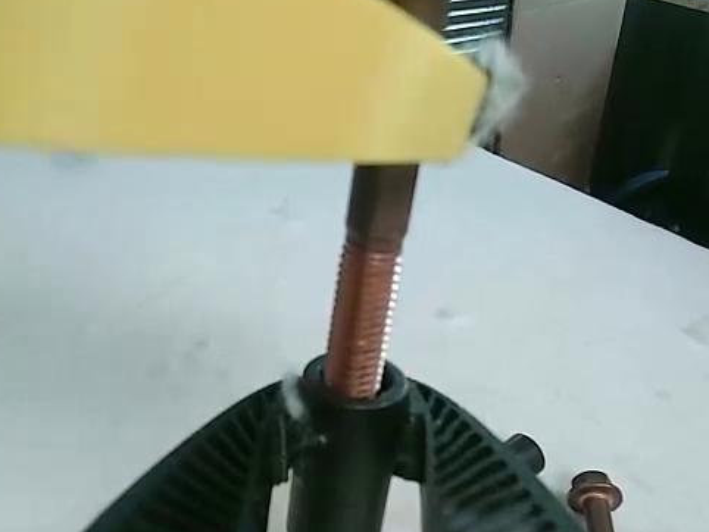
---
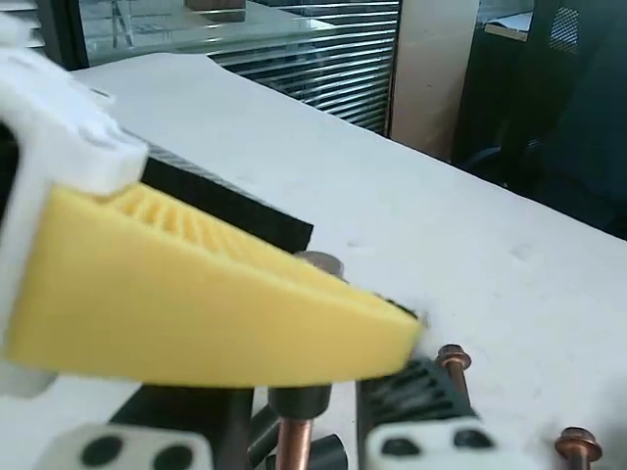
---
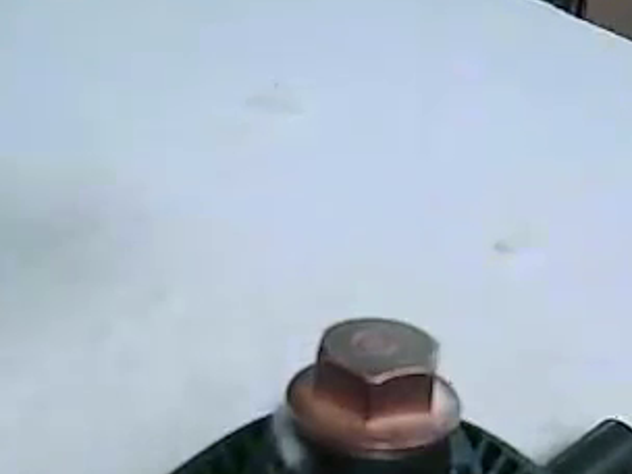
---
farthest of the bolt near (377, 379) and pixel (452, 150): pixel (452, 150)
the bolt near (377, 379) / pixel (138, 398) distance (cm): 22.6
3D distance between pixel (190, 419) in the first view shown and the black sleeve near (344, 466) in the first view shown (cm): 23.1
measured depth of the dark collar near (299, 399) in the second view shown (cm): 12.4
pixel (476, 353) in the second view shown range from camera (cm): 33.1
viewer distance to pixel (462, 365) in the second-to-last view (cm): 28.7
